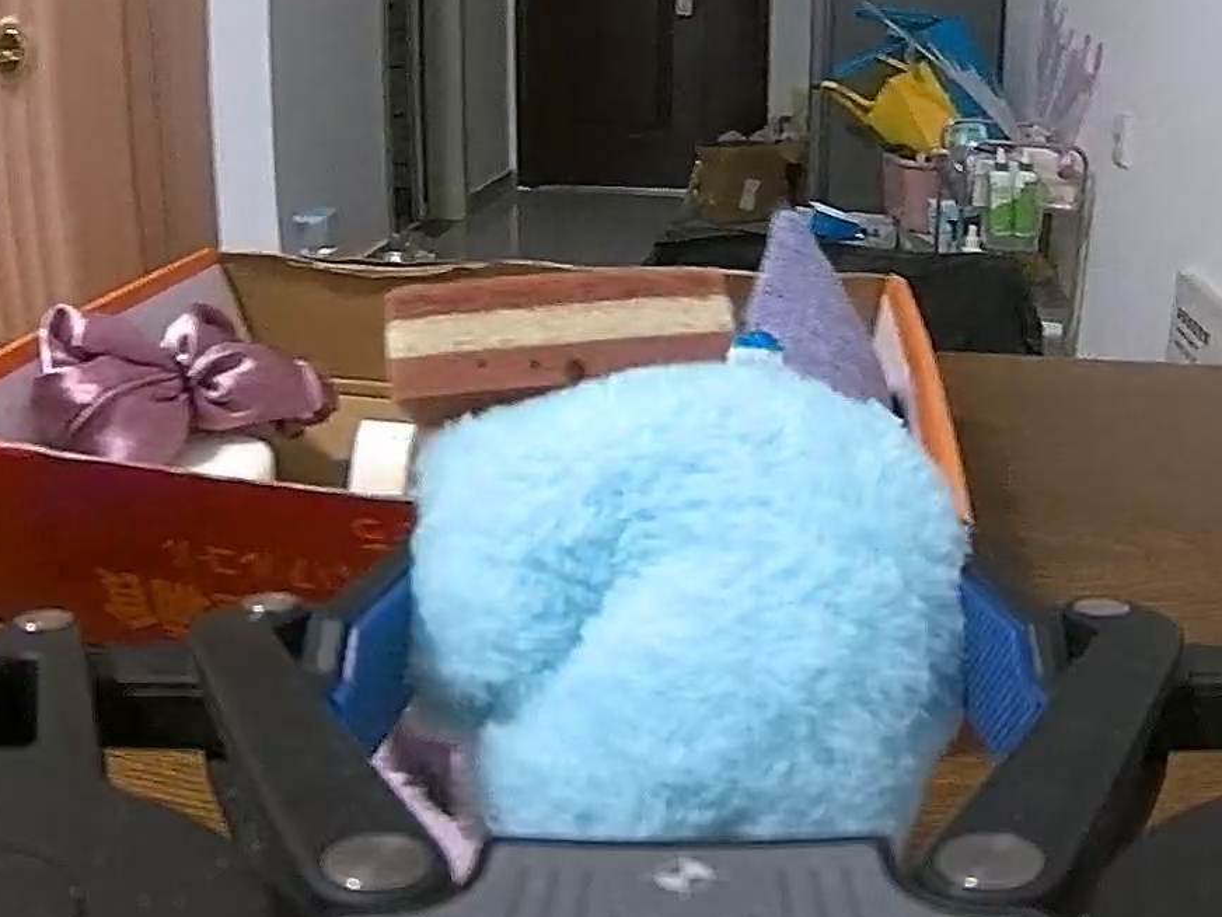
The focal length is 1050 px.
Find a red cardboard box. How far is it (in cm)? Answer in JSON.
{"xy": [126, 533], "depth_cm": 25.6}
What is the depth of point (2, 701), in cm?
7.3
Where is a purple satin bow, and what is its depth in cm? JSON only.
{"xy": [168, 393], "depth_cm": 33.6}
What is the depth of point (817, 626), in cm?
11.0
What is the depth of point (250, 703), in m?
0.08
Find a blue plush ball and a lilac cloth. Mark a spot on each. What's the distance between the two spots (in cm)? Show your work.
Blue plush ball: pixel (687, 603), depth ≈ 11.2 cm
Lilac cloth: pixel (813, 316), depth ≈ 30.8 cm
Difference in the image plane ≈ 4.8 cm
Depth difference = 30.8 - 11.2 = 19.6 cm
Distance = √(difference in the image plane² + depth difference²) = √(4.8² + 19.6²) = 20.2 cm
